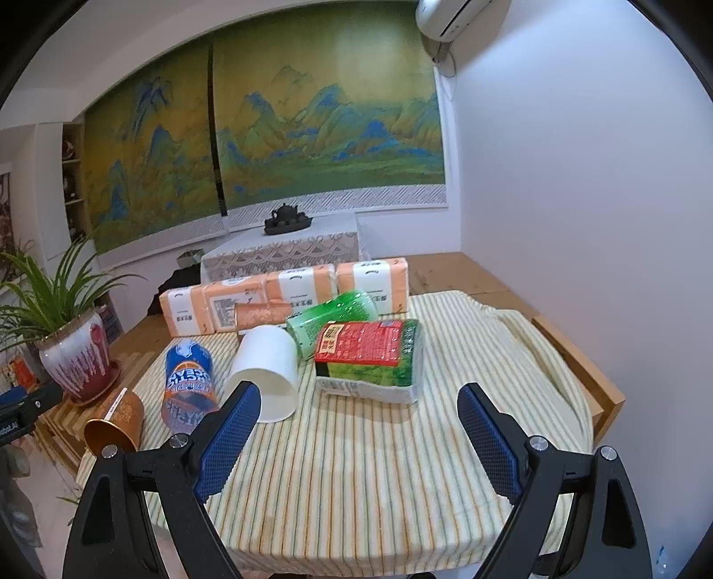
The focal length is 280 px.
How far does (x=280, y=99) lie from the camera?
1.316 metres

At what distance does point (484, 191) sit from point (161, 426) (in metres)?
1.618

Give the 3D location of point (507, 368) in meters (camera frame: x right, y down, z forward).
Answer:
(0.184, 0.073, 0.298)

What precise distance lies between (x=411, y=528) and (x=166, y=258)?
2.215 m

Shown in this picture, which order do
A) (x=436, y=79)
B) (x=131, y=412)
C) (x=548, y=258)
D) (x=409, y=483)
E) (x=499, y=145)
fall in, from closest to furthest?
(x=409, y=483) < (x=131, y=412) < (x=548, y=258) < (x=499, y=145) < (x=436, y=79)

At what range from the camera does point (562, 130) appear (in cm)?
59.6

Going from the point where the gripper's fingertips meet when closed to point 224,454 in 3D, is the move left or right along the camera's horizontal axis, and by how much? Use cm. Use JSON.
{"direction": "left", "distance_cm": 4.5}

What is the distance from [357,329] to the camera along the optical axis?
265 millimetres

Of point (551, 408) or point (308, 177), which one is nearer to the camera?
point (551, 408)

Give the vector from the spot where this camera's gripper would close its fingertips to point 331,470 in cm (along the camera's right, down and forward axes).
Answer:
(-2.4, 10.4, 8.0)

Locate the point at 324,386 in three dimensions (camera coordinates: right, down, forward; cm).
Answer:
(-3.3, 7.8, 26.8)

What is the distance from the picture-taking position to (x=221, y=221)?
1.625 meters

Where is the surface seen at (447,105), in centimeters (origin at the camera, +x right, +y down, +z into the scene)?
(58.1, -131.9, 135.3)

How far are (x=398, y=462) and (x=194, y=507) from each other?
0.665 ft

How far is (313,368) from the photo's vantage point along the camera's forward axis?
347 millimetres

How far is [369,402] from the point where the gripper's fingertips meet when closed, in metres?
0.167

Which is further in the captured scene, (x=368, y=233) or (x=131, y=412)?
(x=368, y=233)

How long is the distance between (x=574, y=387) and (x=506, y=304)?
916mm

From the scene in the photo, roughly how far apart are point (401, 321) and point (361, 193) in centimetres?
155.9

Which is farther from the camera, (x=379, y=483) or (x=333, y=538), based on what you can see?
(x=379, y=483)

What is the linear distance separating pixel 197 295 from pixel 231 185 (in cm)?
148.9

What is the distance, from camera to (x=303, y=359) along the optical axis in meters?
0.350

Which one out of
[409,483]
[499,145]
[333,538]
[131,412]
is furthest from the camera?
[499,145]

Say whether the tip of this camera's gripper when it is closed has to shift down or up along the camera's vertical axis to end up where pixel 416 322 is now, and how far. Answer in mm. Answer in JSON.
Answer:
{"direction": "up", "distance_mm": 24}

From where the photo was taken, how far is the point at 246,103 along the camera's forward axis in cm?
130.4

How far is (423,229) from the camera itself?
1741mm

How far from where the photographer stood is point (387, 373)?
234mm
